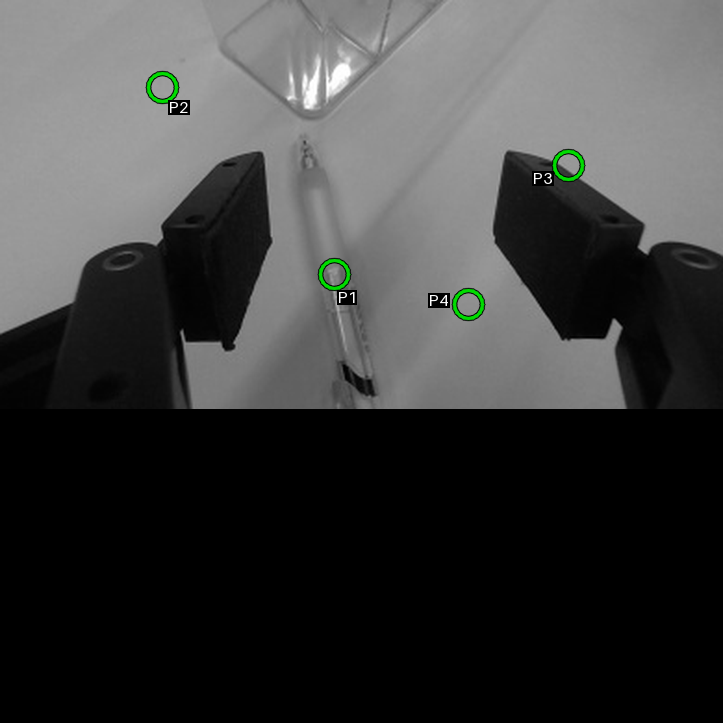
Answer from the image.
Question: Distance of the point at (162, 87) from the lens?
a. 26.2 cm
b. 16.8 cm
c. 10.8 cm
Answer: b.

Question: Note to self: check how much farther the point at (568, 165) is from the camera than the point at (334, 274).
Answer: 2.4 cm

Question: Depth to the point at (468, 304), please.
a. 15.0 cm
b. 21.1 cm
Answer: a.

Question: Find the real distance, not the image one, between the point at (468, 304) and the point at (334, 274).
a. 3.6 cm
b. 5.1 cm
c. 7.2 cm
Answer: b.

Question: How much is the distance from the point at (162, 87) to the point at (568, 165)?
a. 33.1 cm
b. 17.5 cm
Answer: b.

